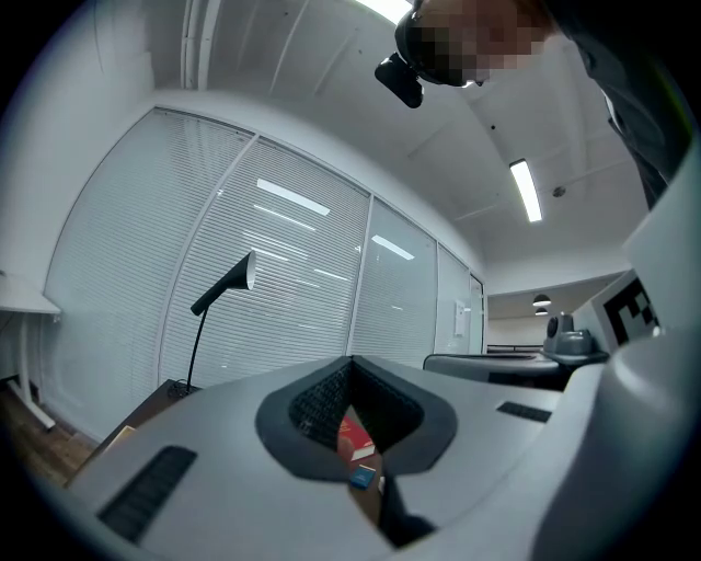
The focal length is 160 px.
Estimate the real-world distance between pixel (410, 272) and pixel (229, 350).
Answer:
Around 1.498 meters.
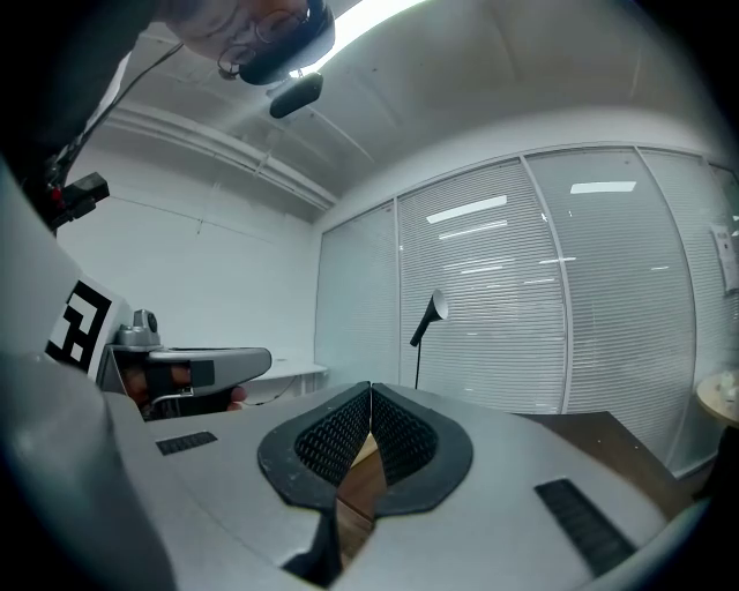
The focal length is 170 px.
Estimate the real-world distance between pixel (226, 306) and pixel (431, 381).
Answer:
Around 1.822 meters.
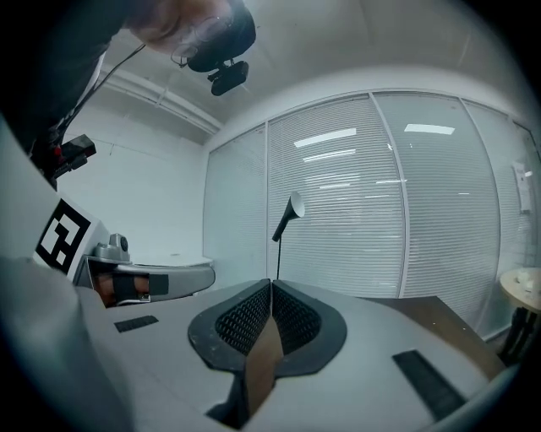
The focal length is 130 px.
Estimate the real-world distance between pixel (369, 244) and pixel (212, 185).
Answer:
Around 1.815 meters.
